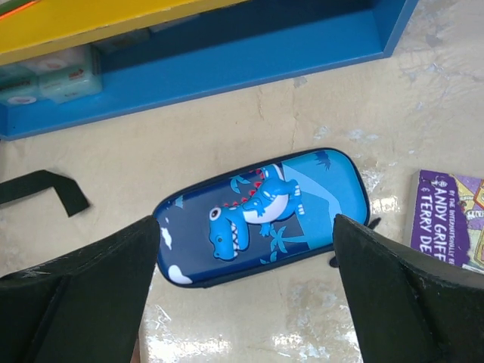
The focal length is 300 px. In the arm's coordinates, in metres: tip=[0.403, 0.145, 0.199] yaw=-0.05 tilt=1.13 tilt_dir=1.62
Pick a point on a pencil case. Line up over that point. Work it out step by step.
Pencil case: at (255, 218)
Going straight down, the gripper lands at: (276, 240)
Error right in the image ~ -0.019 m
Error up in the image ~ 0.020 m
Image right, in the arm's axes = (cos(yaw), sin(yaw)) = (cos(-0.05), sin(-0.05)) = (0.999, -0.050)
Image up, in the arm's axes = (-sin(yaw), cos(yaw)) = (0.050, 0.999)
Move = error right * image right + error up * image up = -0.019 * (0.999, -0.050) + 0.020 * (0.050, 0.999) = (-0.018, 0.021) m
Goal = tip + move = (0.403, 0.145) + (-0.018, 0.021) = (0.385, 0.166) m
Distance to move = sqrt((-0.018)**2 + 0.021**2) = 0.028 m
Lined up already (within 0.02 m)? 0.028 >= 0.02, so no
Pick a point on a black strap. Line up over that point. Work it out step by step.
Black strap: at (17, 188)
Going straight down, the gripper lands at: (276, 240)
Error right in the image ~ -0.340 m
Error up in the image ~ 0.070 m
Image right, in the arm's axes = (cos(yaw), sin(yaw)) = (cos(-0.05), sin(-0.05)) = (0.999, -0.050)
Image up, in the arm's axes = (-sin(yaw), cos(yaw)) = (0.050, 0.999)
Move = error right * image right + error up * image up = -0.340 * (0.999, -0.050) + 0.070 * (0.050, 0.999) = (-0.336, 0.087) m
Goal = tip + move = (0.403, 0.145) + (-0.336, 0.087) = (0.067, 0.232) m
Distance to move = sqrt((-0.336)**2 + 0.087**2) = 0.347 m
Lined up already (within 0.02 m)? 0.347 >= 0.02, so no
